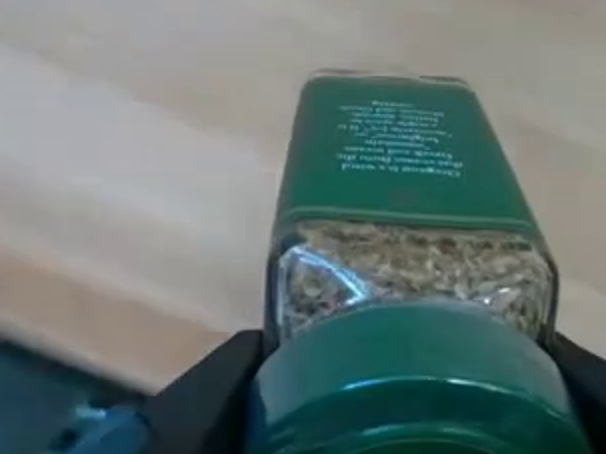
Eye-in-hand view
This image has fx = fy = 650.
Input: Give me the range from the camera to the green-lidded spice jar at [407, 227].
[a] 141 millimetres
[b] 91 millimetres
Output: b
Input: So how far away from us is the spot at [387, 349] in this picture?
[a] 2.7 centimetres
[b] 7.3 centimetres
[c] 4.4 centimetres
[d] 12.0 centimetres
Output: b
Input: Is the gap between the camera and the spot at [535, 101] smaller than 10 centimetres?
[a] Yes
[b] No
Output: b
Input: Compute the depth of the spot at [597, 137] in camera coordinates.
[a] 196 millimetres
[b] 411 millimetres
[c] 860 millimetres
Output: a
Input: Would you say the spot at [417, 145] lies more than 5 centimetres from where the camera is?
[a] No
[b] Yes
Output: b
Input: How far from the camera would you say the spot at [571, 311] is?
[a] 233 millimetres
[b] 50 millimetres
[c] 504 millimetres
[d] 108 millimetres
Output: a
